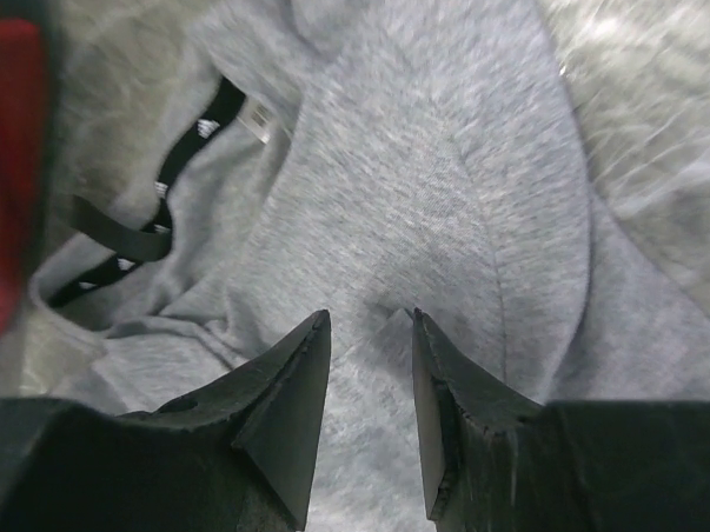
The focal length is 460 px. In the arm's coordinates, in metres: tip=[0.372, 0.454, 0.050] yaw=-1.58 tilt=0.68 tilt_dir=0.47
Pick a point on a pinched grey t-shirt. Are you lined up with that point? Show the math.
Pinched grey t-shirt: pixel (412, 175)
Going straight down, the gripper lands at: (386, 306)
Offset right in the picture: about 0.013 m
Offset up in the picture: about 0.047 m
Picture right, in the arm's axes = (cos(yaw), sin(yaw)) = (cos(-1.58), sin(-1.58)) = (-0.009, -1.000)
Picture up, in the arm's axes = (-sin(yaw), cos(yaw)) = (1.000, -0.009)
Move = offset right * picture right + offset up * picture up = 0.013 * (-0.009, -1.000) + 0.047 * (1.000, -0.009) = (0.047, -0.013) m
New position = tip + move = (0.372, 0.454) + (0.047, -0.013) = (0.419, 0.441) m
Distance to move = sqrt(0.047^2 + (-0.013)^2) = 0.049 m
Lined up (within 0.02 m)? 0.049 >= 0.02, so no
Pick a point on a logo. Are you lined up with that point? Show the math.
Logo: pixel (205, 126)
Going straight down, the gripper lands at: (386, 306)
Offset right in the picture: about -0.073 m
Offset up in the picture: about 0.061 m
Picture right, in the arm's axes = (cos(yaw), sin(yaw)) = (cos(-1.58), sin(-1.58)) = (-0.009, -1.000)
Picture up, in the arm's axes = (-sin(yaw), cos(yaw)) = (1.000, -0.009)
Move = offset right * picture right + offset up * picture up = -0.073 * (-0.009, -1.000) + 0.061 * (1.000, -0.009) = (0.062, 0.072) m
New position = tip + move = (0.372, 0.454) + (0.062, 0.072) = (0.434, 0.526) m
Distance to move = sqrt(0.062^2 + 0.072^2) = 0.095 m
Lined up (within 0.02 m)? 0.095 >= 0.02, so no
